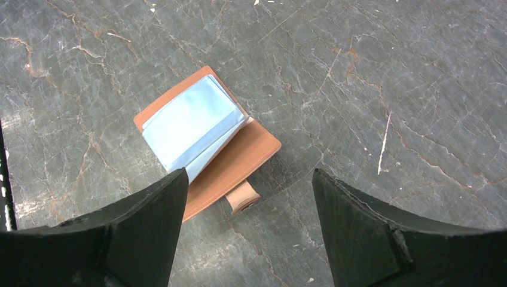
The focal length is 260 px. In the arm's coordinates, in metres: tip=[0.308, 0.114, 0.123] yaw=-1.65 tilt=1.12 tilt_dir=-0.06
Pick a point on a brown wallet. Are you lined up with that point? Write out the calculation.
Brown wallet: at (252, 146)
Going straight down, the gripper lands at: (254, 187)
Error right in the image ≈ 0.000 m
Error up in the image ≈ 0.029 m
Image right, in the arm's axes = (cos(yaw), sin(yaw)) = (cos(-1.65), sin(-1.65)) = (-0.079, -0.997)
Image up, in the arm's axes = (-sin(yaw), cos(yaw)) = (0.997, -0.079)
Move = error right × image right + error up × image up = 0.000 × (-0.079, -0.997) + 0.029 × (0.997, -0.079) = (0.029, -0.002) m
Target = tip + move = (0.308, 0.114) + (0.029, -0.002) = (0.337, 0.112) m
Length of the move = √(0.029² + (-0.002)²) = 0.029 m
Lined up (within 0.02 m)? 0.029 ≥ 0.02, so no
